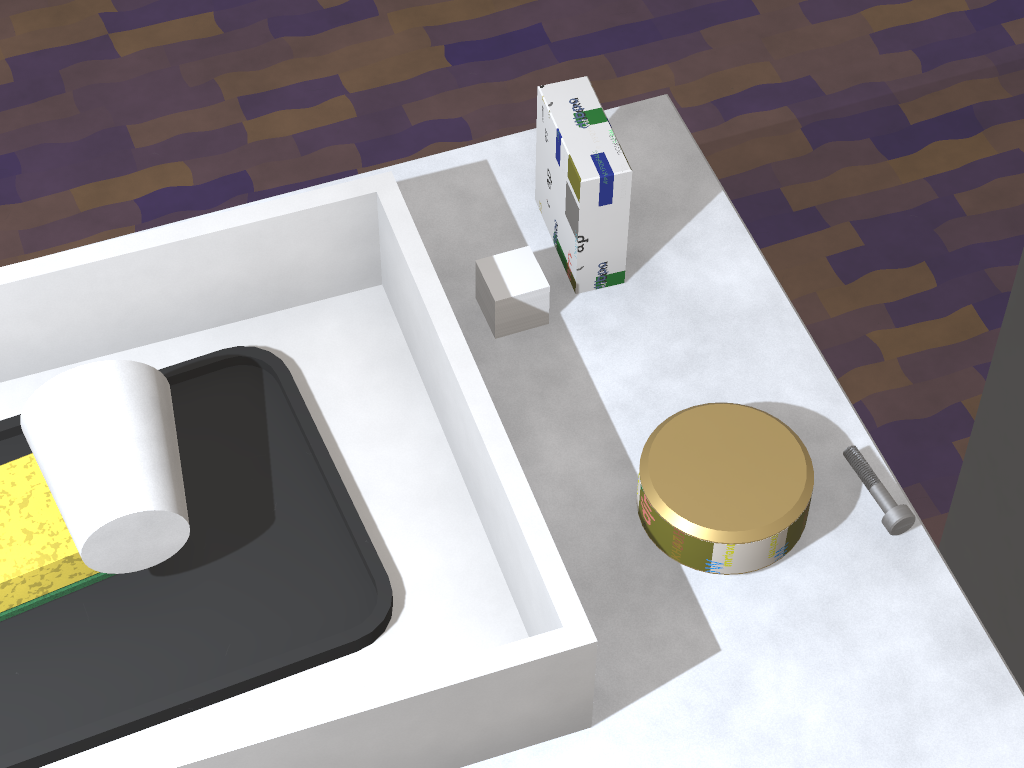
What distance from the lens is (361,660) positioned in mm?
1025

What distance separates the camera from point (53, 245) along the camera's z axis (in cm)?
216.4

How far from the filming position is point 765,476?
1054 mm

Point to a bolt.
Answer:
(892,511)

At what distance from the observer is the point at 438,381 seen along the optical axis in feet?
3.566

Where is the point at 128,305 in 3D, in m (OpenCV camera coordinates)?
(-0.196, -0.040, 1.117)

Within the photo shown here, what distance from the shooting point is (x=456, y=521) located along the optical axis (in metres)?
1.075

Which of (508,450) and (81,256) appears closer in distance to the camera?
(508,450)

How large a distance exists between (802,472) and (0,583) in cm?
38.4

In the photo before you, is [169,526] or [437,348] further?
[437,348]

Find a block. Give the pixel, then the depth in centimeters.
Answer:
(512, 292), 113.2 centimeters

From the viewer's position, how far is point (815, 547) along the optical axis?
1.071 meters

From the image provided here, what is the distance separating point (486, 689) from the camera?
0.948 metres

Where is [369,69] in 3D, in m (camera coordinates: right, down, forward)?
(-0.152, -0.335, 2.324)

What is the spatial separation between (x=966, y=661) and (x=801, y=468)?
0.394 feet

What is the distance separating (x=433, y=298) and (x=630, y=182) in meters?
0.125

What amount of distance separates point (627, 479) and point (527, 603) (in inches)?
4.29

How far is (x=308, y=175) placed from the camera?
222.6cm

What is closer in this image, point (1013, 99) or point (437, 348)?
point (437, 348)
